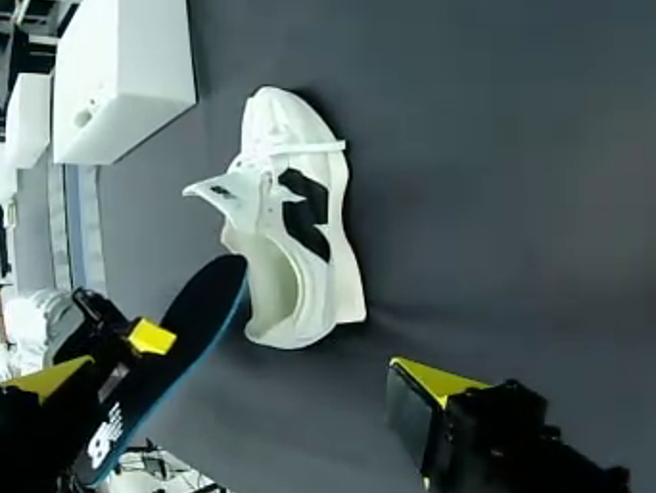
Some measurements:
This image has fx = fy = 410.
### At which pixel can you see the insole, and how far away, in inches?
(x=175, y=355), 12.5 inches

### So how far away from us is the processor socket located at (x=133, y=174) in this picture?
I can't see the processor socket here.

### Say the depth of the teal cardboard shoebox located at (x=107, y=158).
I don't see any teal cardboard shoebox in this image.

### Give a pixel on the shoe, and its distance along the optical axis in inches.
(x=282, y=238), 14.4 inches

